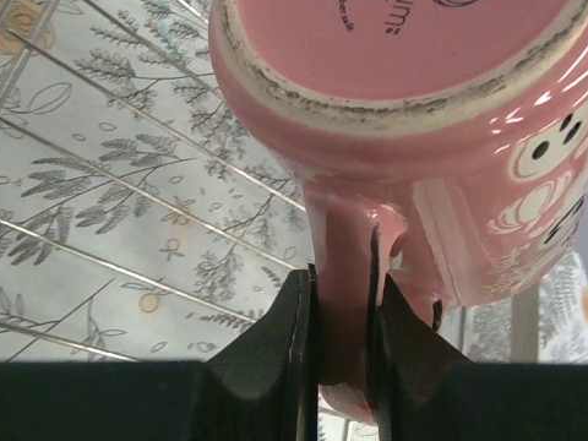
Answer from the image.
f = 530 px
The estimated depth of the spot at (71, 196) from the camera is 22 cm.
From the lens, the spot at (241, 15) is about 10 cm away.
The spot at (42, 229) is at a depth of 21 cm.
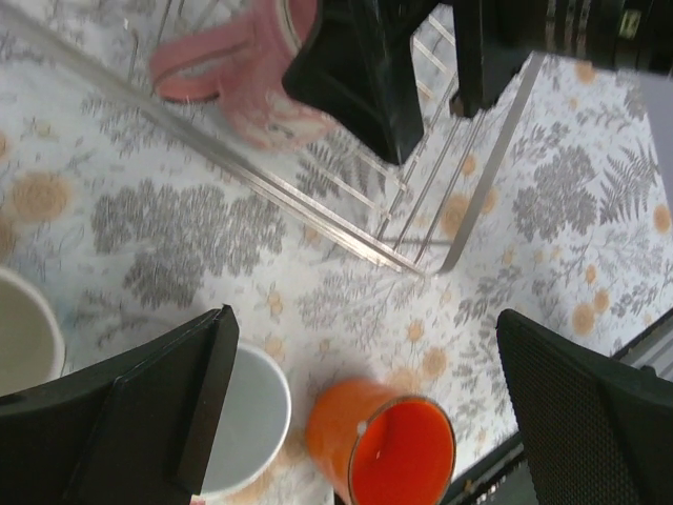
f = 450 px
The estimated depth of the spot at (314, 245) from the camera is 37 cm.
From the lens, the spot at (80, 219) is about 30 cm away.
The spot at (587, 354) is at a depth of 10 cm.
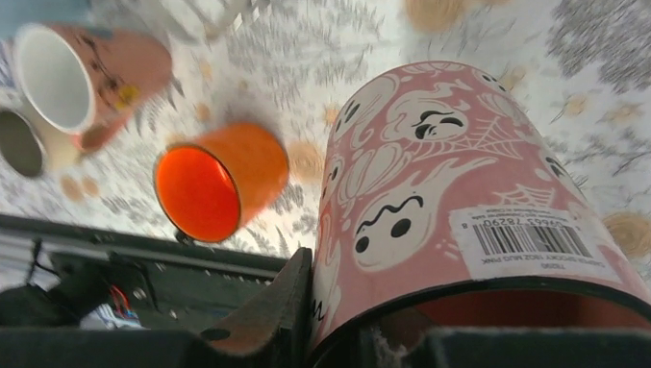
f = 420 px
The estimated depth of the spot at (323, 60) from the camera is 34 cm.
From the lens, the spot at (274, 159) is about 37 cm away.
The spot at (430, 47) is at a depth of 31 cm.
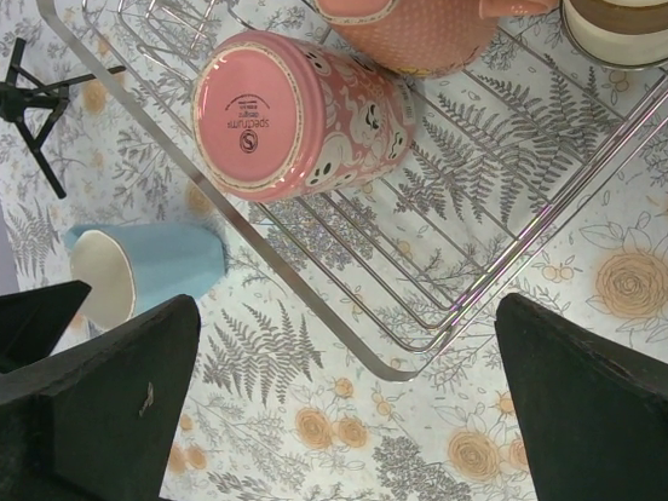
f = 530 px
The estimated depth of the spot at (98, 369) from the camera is 9 cm.
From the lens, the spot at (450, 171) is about 36 cm away.
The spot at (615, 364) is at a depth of 9 cm.
